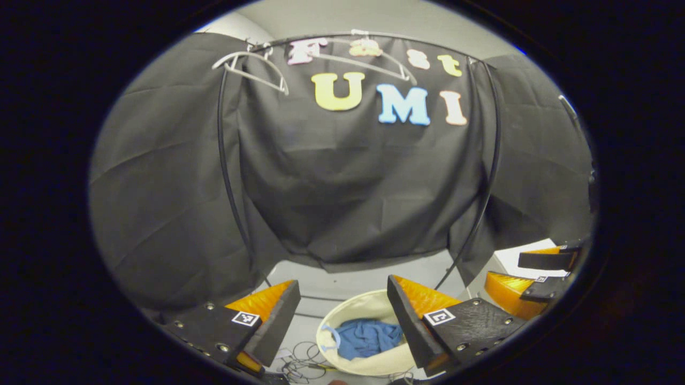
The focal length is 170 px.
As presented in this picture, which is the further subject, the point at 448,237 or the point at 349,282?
the point at 448,237

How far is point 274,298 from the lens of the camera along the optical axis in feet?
0.339

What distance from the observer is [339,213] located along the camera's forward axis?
1091 mm

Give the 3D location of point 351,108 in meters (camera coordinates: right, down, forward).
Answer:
(0.050, -0.595, 0.917)

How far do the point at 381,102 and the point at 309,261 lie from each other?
4.439ft

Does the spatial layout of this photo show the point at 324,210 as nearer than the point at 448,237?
Yes

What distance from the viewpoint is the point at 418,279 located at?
3.315 feet

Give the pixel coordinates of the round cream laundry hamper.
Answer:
(348,311)

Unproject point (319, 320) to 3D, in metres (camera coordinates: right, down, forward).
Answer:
(-0.135, 0.802, 0.713)

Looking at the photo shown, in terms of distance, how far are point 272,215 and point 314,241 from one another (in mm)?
364

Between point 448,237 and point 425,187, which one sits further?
point 448,237

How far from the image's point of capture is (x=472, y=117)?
85.1cm

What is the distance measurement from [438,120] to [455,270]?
1299mm

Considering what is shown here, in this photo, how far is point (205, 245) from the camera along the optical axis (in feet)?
2.117

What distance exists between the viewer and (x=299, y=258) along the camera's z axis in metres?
1.190

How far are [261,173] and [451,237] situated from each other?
155.7 cm

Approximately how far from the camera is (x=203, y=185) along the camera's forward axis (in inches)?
26.65

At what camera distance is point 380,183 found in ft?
3.385
